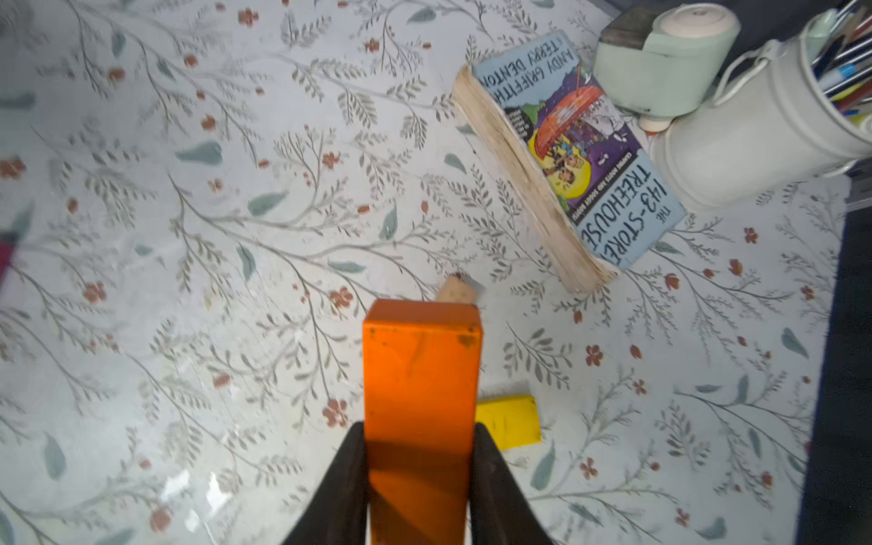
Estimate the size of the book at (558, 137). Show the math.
True size ~ 19.5 cm
Edge pixels: (507, 50), (633, 262)
Size in the image = sqrt((633 - 507)**2 + (262 - 50)**2) = 247 px
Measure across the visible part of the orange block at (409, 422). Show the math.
True size ~ 2.9 cm
Edge pixels: (364, 422), (474, 422)
Size in the image = 474 - 364 = 110 px
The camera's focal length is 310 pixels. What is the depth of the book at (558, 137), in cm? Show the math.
Depth = focal length * true size / size in the image = 310 * 19.5 / 247 = 24.5 cm
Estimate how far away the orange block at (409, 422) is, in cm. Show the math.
Depth = focal length * true size / size in the image = 310 * 2.9 / 110 = 8.2 cm
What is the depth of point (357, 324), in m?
0.230
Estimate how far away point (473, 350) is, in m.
0.076
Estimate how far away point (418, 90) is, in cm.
27.8
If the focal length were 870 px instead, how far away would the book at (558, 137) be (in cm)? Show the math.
Depth = focal length * true size / size in the image = 870 * 19.5 / 247 = 68.7 cm
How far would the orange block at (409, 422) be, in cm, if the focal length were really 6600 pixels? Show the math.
Depth = focal length * true size / size in the image = 6600 * 2.9 / 110 = 174.0 cm
